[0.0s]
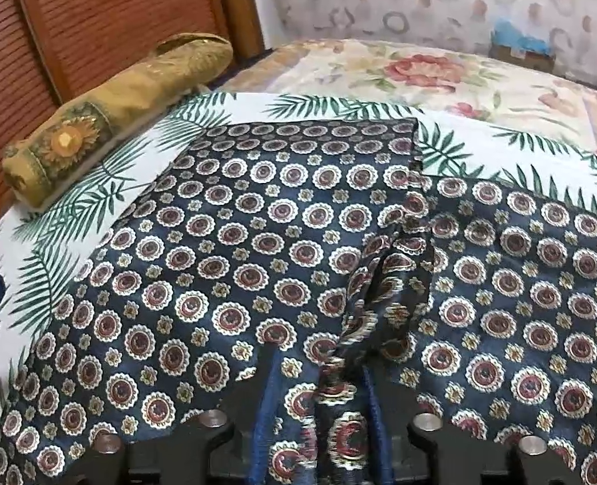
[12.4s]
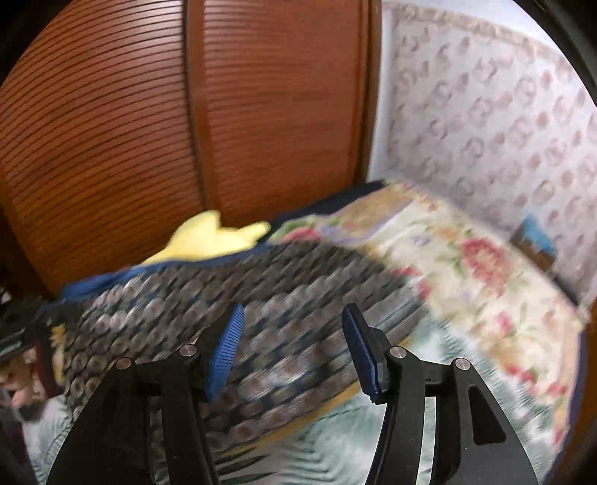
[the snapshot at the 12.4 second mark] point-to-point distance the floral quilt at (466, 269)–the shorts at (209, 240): 80.4 cm
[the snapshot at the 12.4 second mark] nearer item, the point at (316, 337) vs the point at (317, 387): the point at (317, 387)
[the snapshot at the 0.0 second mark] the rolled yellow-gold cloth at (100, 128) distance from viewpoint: 29.5 cm
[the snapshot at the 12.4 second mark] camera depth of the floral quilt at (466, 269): 63.4 cm
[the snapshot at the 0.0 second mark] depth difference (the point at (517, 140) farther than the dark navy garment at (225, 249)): 5.0 cm
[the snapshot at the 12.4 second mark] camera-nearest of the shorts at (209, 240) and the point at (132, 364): the point at (132, 364)
